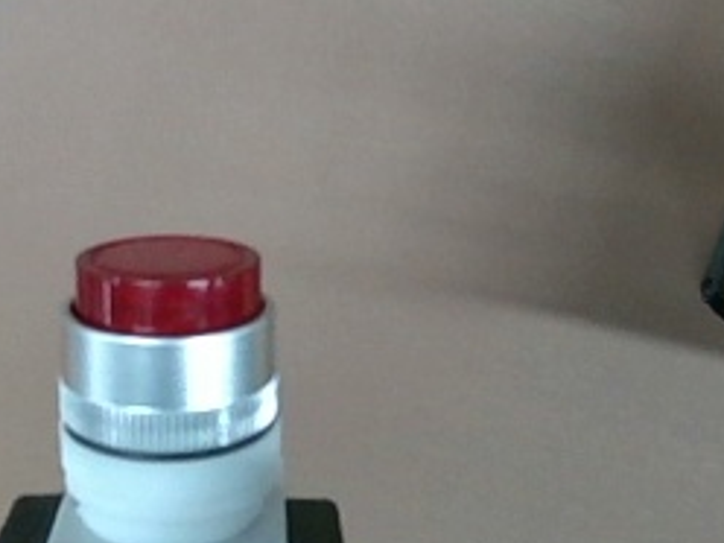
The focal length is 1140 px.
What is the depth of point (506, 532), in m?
0.478
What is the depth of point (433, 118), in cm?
43.2
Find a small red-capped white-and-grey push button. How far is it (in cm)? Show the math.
Location: (170, 383)
Opposite edges: (62, 398), (275, 387)
Apparent span = √((275 - 62)² + (398 - 387)²) = 213 px
Physical span ≈ 2.6 cm
Depth = focal length × physical span / apparent span = 1140 × 2.6 / 213 = 13.9 cm
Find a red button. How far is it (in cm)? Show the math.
Location: (159, 287)
Opposite edges: (77, 286), (258, 286)
Apparent span = 258 - 77 = 181 px
Physical span ≈ 2.2 cm
Depth = focal length × physical span / apparent span = 1140 × 2.2 / 181 = 13.9 cm
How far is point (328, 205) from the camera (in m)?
0.440
